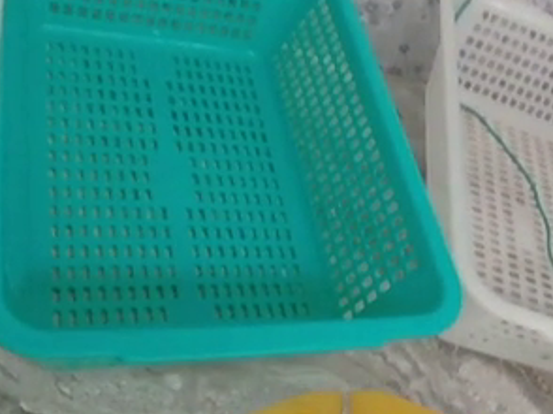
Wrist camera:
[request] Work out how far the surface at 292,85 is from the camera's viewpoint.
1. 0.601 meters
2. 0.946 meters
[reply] 1.
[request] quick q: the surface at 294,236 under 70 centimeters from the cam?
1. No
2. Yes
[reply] 2.
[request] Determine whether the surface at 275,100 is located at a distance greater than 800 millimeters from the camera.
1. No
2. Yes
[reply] 1.
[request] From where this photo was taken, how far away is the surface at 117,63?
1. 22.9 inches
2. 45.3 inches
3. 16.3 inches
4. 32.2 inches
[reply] 1.
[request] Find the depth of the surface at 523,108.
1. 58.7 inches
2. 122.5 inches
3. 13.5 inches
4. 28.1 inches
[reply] 4.
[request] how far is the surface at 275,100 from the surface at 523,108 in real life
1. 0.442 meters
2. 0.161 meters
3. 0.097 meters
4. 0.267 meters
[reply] 4.
